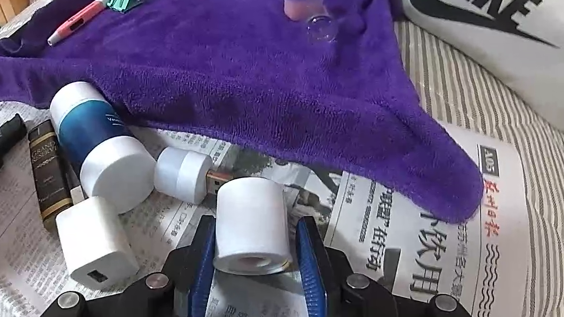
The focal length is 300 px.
Hey, how wide's the white cylinder seen at [252, 235], in millimetres? Roughly is fine. roughly 26 millimetres
From this vantage point, how far off is the pen, in millimetres? Roughly is fine. 249 millimetres.
Of the two, the white cylinder seen at [252, 235] and the towel seen at [209, 57], which is closest to the camera? That's the white cylinder.
